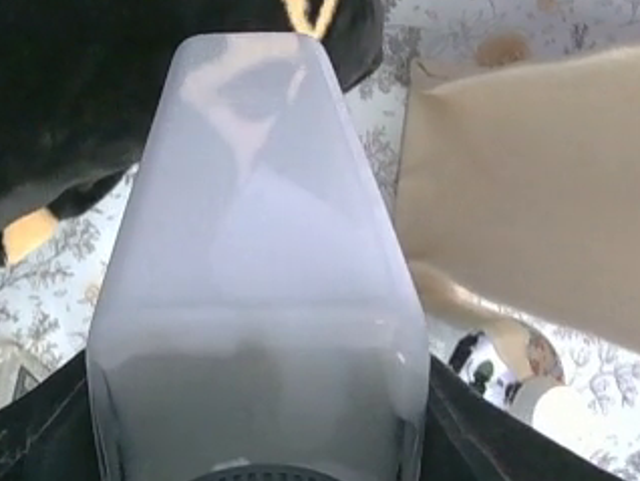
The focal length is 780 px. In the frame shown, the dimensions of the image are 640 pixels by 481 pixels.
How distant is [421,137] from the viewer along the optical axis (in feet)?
1.657

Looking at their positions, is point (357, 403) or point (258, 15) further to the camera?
point (258, 15)

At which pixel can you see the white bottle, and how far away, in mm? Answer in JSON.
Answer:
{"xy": [252, 254], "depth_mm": 114}

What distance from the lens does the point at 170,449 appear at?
0.103 meters

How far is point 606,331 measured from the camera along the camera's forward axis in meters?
0.324

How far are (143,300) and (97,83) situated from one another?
19.6 centimetres

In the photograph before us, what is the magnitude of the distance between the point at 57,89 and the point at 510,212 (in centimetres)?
25.2

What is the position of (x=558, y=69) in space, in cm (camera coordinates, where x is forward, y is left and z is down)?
(36.3, -10.8, -7.8)

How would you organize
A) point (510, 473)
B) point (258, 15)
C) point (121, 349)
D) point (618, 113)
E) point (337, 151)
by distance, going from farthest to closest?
point (618, 113), point (258, 15), point (337, 151), point (121, 349), point (510, 473)

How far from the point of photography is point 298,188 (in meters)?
0.137

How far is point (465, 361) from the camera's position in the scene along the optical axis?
411 millimetres

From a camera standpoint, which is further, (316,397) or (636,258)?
(636,258)

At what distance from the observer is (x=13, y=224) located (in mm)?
366

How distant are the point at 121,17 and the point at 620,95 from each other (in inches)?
8.14

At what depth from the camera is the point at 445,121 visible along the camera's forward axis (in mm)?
489

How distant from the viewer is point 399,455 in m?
0.109

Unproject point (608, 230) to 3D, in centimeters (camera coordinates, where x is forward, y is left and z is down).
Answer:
(35.1, -12.6, -0.4)

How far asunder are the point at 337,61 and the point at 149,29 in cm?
11.4
